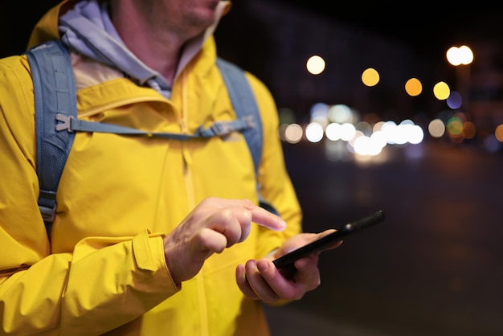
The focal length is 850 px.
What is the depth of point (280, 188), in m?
1.47
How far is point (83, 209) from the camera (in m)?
1.16
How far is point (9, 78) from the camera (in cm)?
113.7
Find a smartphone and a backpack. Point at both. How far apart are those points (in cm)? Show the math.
Smartphone: at (329, 239), depth ≈ 106.8 cm
Backpack: at (67, 120), depth ≈ 114.9 cm
Difference in the image plane ≈ 37.9 cm
Depth difference = 114.9 - 106.8 = 8.1 cm
Total distance = sqrt(difference in the image plane^2 + depth difference^2) = sqrt(37.9^2 + 8.1^2) = 38.8 cm
